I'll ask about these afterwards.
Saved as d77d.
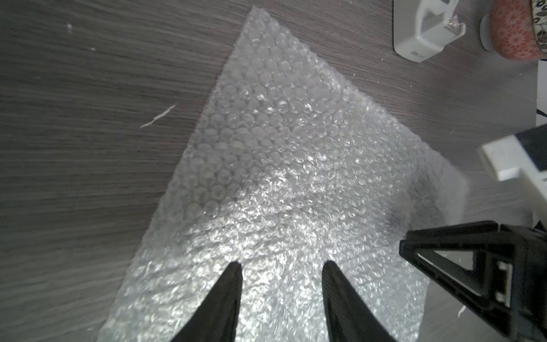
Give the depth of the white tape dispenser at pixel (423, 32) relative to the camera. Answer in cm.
18.1 cm

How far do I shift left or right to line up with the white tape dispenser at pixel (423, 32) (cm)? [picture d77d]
Right by 13.9 cm

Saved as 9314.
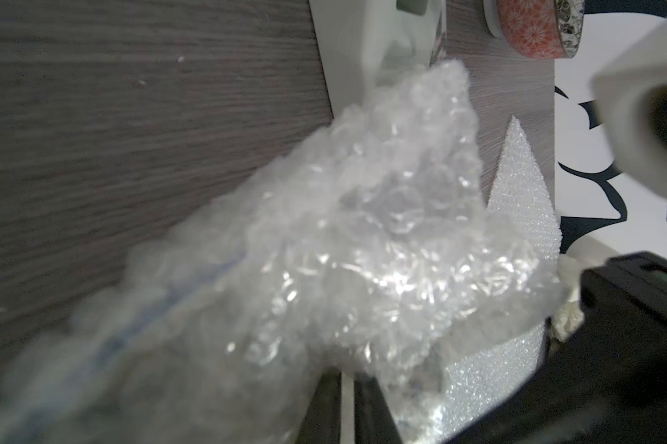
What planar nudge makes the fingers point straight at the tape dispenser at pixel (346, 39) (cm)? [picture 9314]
Right by 0.3 cm, up by 10.0 cm

